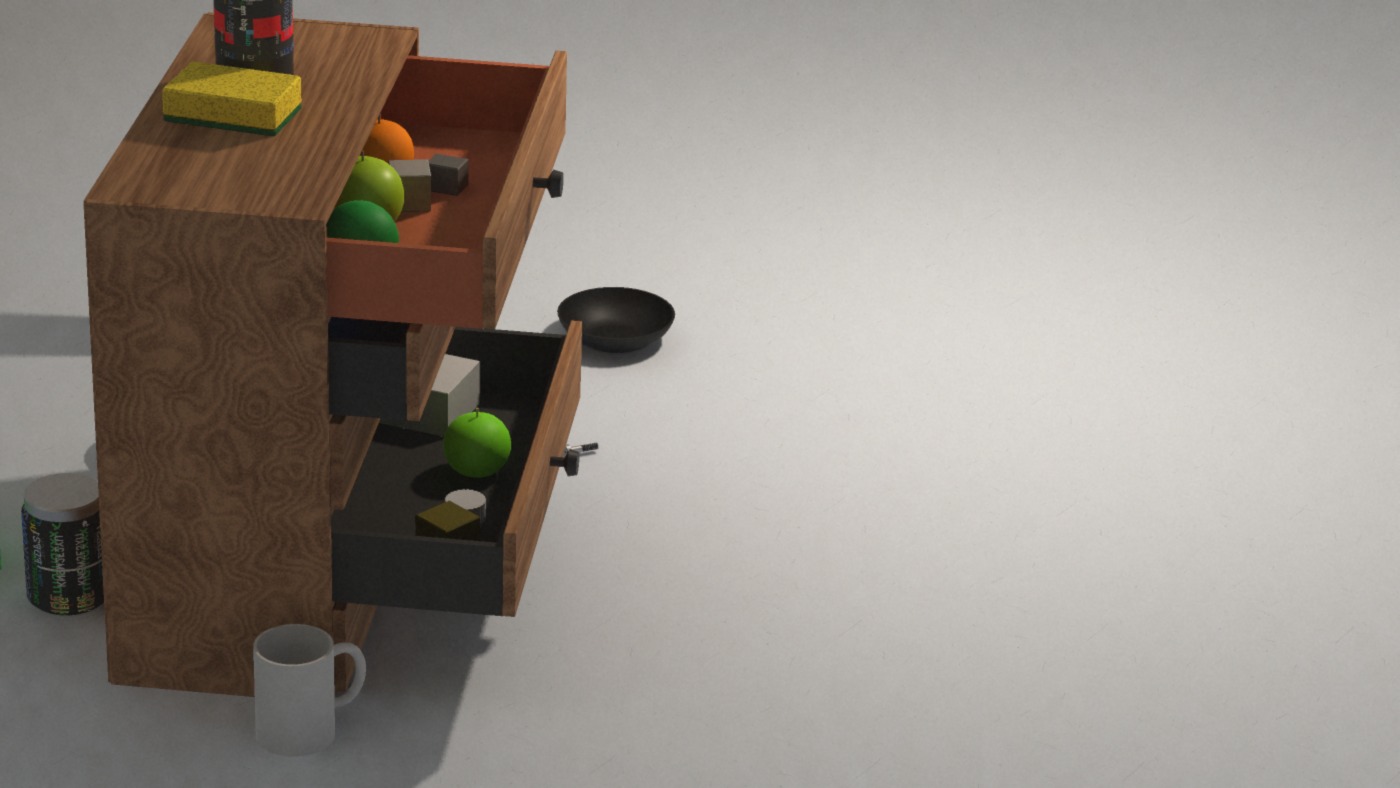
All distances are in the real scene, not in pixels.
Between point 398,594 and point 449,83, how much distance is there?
0.56 metres

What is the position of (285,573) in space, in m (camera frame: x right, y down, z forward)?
(-0.395, 0.171, 3.289)

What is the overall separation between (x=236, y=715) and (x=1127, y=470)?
1073 millimetres

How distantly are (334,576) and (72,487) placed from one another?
0.33 metres

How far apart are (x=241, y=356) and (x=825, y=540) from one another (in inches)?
29.95

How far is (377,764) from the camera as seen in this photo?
3.26 m

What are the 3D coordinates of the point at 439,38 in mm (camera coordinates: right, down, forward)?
(-369, -504, 4886)

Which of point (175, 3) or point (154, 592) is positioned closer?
point (154, 592)

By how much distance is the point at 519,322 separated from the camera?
410.0cm

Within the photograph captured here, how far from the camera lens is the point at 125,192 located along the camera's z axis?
3.15 meters

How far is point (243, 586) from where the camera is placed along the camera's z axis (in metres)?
3.30

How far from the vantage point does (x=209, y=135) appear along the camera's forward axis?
327.3 cm

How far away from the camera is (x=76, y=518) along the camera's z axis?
3.43m

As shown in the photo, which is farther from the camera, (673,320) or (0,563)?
(673,320)

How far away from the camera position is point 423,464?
3.55 meters

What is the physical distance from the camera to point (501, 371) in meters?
3.68

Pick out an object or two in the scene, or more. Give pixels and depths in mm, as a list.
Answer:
- cube [414,184]: 3358 mm
- mug [299,688]: 3235 mm

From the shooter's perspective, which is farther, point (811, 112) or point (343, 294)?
point (811, 112)
